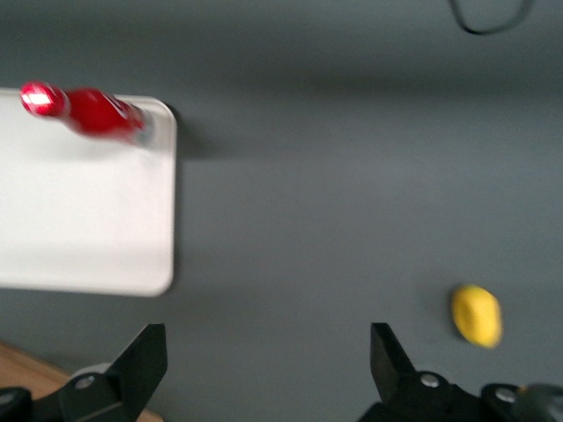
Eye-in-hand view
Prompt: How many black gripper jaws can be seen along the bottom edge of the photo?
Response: There are two black gripper jaws.

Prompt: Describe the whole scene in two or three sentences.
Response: A plain grey surface is seen from a camera near a robot's black gripper. A white tray with a red bottle on it is at the left, and a small yellow object sits by itself at the right. Part of a dark, curved, cable-like thing shows at the top edge, and a bit of something wooden shows at the bottom left.

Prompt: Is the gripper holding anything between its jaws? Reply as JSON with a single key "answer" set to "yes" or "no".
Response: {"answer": "no"}

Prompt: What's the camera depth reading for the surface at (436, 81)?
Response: Approx. 47.8 cm

